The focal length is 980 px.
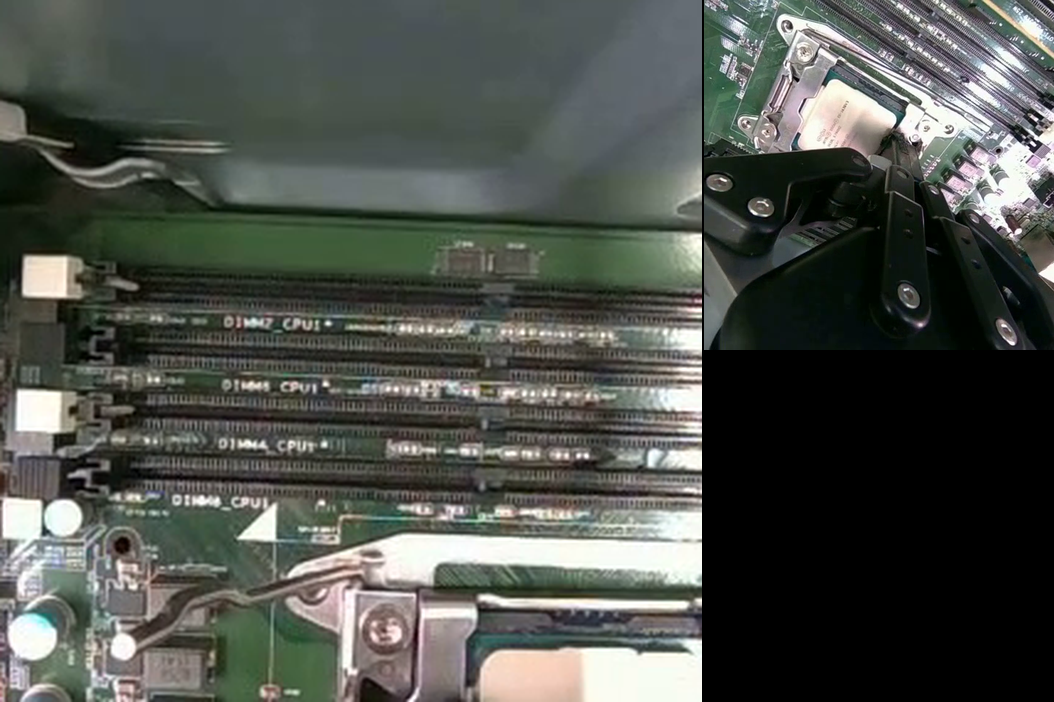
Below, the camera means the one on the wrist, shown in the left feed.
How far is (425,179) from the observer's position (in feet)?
0.497

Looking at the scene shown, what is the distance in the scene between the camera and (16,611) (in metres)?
0.165

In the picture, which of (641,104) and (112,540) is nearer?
(641,104)

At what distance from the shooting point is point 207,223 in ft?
0.543

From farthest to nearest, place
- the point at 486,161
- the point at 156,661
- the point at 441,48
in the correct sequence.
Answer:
the point at 156,661 > the point at 486,161 > the point at 441,48

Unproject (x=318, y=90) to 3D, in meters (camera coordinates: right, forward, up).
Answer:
(-0.004, 0.110, 0.029)

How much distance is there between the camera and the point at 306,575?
164mm

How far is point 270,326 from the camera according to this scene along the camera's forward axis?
0.541 ft

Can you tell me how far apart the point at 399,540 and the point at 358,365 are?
30 mm

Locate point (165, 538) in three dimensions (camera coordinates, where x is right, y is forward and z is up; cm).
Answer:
(-3.1, 16.5, -3.2)

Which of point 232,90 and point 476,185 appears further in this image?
point 476,185

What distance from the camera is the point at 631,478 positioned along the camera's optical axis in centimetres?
16.5

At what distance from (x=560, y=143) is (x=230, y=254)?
63 mm

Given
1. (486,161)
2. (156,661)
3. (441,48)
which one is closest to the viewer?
(441,48)

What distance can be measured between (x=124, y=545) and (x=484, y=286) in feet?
0.246

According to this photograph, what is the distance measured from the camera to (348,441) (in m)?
0.165

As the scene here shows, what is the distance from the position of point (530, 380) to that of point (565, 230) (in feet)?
0.086

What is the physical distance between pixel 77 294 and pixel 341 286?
4.3 cm

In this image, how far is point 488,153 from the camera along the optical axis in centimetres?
13.4

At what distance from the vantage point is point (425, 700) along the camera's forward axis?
0.519 ft

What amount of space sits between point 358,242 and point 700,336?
6.0 cm

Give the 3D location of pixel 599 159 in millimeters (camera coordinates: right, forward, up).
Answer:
(33, 129, 25)

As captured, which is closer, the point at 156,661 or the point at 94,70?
the point at 94,70
